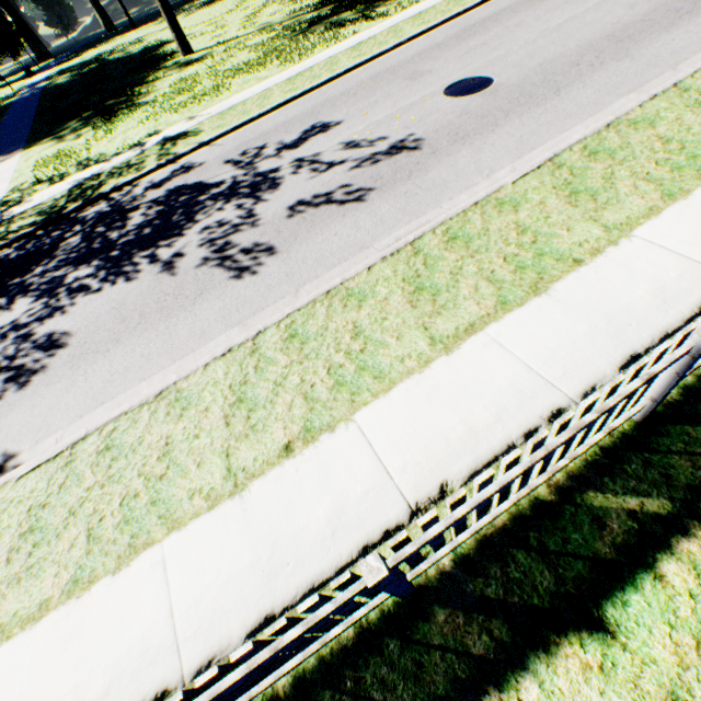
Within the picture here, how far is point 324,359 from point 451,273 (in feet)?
6.65

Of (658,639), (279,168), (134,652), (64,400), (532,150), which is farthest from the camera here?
(279,168)

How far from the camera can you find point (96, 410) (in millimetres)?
5004

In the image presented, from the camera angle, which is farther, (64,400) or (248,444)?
(64,400)

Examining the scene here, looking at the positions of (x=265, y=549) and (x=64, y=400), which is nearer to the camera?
(x=265, y=549)

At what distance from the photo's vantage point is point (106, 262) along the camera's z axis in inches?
304

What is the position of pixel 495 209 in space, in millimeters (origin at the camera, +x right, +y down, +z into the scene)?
(2138, -2074, 5164)

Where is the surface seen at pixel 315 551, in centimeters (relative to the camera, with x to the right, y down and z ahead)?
(-30, 175, 305)

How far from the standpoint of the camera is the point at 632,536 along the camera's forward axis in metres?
2.63

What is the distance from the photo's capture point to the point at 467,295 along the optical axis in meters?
4.32

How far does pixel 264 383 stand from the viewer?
14.2ft

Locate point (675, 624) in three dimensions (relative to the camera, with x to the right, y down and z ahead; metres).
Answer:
(2.14, 1.81, 2.31)

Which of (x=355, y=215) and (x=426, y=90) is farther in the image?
(x=426, y=90)

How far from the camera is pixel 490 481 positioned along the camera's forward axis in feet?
6.68

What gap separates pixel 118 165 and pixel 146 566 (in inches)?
508

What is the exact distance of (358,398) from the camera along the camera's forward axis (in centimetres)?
385

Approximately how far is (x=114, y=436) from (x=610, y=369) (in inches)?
223

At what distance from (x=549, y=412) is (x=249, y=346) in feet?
11.9

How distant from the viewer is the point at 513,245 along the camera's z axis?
15.2 ft

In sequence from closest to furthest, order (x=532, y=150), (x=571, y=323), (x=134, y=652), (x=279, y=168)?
(x=134, y=652) → (x=571, y=323) → (x=532, y=150) → (x=279, y=168)

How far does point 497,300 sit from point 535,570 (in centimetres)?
273

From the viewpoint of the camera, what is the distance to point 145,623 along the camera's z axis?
306 centimetres

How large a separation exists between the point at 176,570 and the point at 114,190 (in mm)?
11216
